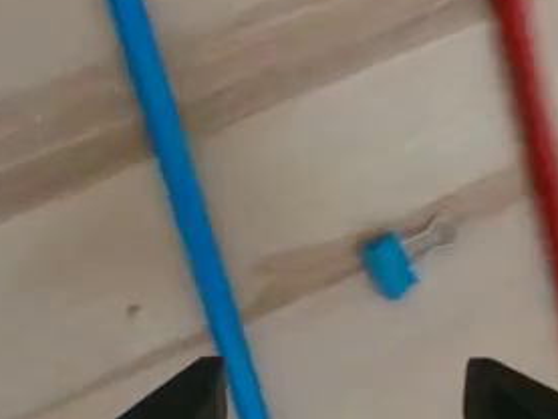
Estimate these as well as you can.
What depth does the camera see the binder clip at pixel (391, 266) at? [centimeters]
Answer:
16.4 cm
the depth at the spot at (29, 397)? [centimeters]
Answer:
15.4 cm
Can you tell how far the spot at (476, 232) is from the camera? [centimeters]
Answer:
17.4 cm
